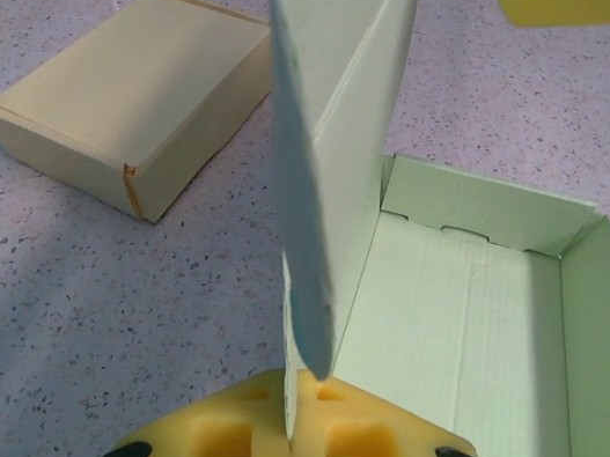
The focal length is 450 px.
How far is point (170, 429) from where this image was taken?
66mm

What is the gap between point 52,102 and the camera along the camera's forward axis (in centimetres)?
24.1

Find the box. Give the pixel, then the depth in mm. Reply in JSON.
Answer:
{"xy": [482, 326], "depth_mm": 224}

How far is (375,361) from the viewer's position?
0.689 ft

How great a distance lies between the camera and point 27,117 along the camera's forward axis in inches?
9.21

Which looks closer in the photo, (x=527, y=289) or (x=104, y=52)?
(x=527, y=289)

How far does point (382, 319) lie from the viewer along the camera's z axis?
0.223 metres

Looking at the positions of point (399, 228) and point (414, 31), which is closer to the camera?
point (399, 228)

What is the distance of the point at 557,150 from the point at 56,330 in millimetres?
315

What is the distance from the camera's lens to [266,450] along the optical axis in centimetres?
6.1

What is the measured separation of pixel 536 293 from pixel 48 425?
0.240 m

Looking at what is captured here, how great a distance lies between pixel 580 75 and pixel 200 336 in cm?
33.9

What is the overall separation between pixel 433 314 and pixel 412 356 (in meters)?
0.026

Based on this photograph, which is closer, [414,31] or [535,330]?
[535,330]

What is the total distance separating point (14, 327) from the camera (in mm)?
209

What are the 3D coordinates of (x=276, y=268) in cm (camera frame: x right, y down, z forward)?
(-1.5, 2.1, 23.7)

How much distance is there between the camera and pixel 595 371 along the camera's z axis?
0.633 feet

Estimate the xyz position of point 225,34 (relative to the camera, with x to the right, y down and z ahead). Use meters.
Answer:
(-0.051, -0.124, 0.286)
